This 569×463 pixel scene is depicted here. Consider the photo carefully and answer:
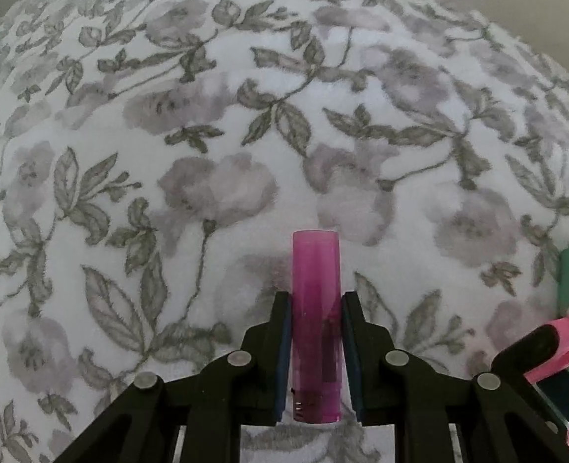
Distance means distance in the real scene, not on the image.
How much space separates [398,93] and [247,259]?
0.154m

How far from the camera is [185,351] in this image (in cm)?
14.4

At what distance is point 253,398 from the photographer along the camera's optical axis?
0.072 m

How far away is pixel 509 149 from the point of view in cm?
18.3

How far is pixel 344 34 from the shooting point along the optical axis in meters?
0.208

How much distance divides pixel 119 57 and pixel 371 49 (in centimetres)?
21.3

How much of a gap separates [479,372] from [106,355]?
0.217m

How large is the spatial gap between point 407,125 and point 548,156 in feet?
0.465

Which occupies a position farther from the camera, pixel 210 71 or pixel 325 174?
pixel 210 71

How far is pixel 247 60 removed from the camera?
0.198 metres

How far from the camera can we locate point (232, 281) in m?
0.156

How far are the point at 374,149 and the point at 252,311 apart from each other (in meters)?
0.120

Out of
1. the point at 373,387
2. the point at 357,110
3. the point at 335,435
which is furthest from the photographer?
the point at 357,110

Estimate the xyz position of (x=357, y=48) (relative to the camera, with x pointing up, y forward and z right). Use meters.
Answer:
(0.144, 0.204, 0.055)

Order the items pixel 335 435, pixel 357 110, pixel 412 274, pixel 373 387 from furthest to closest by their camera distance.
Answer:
pixel 357 110 > pixel 412 274 > pixel 335 435 > pixel 373 387

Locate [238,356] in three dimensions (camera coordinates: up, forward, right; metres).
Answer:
(-0.036, 0.083, -0.014)

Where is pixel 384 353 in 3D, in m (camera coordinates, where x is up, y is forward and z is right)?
(-0.036, 0.082, 0.029)

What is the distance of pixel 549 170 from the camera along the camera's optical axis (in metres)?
0.178

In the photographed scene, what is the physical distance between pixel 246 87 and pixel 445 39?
197mm

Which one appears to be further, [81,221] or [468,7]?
[468,7]

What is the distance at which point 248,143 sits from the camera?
0.583ft

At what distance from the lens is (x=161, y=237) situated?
0.528 feet

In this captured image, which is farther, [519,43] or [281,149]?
[519,43]
